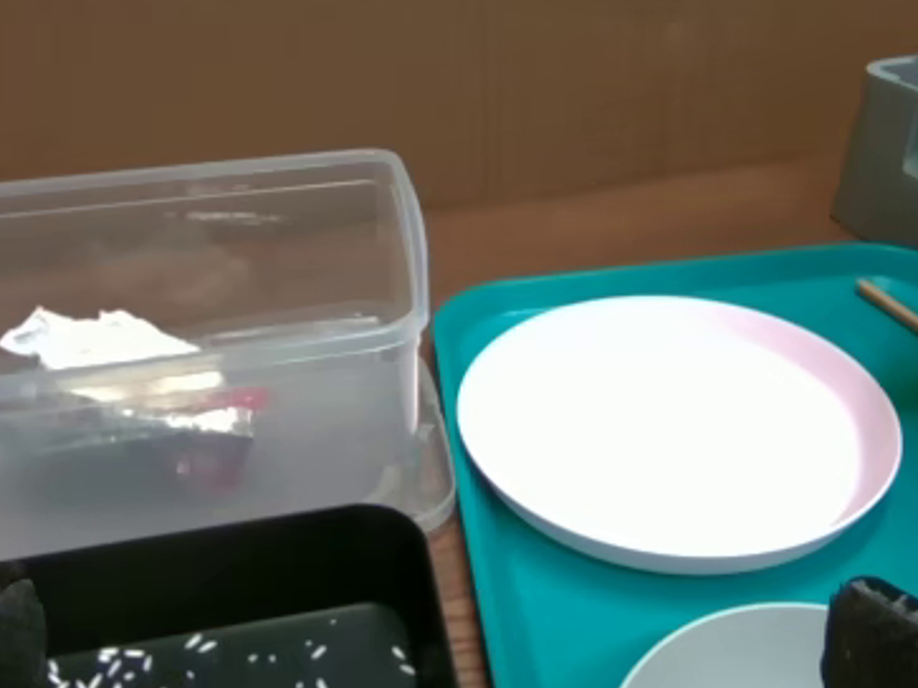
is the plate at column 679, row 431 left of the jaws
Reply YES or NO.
NO
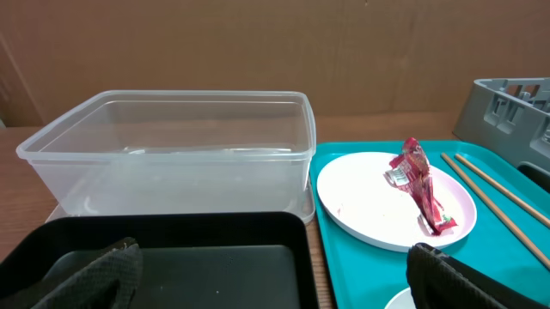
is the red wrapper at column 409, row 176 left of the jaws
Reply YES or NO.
NO
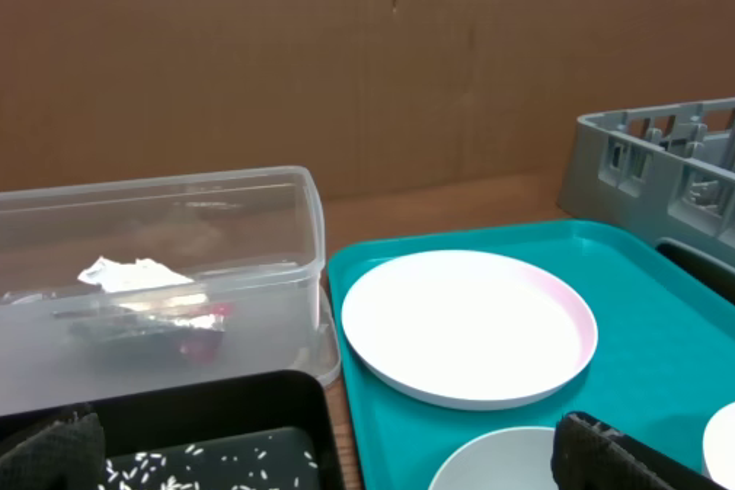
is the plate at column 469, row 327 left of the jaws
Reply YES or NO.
NO
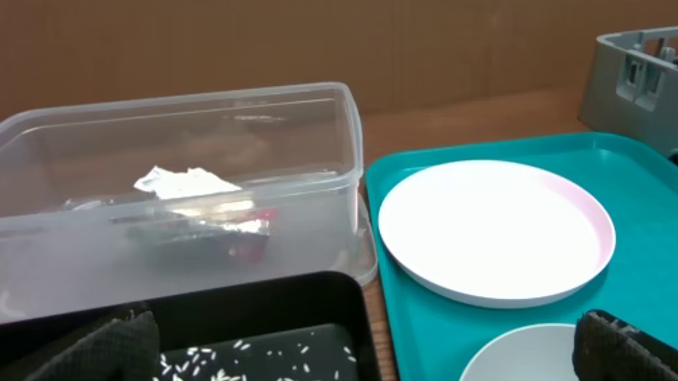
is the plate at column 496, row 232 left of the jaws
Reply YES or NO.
NO
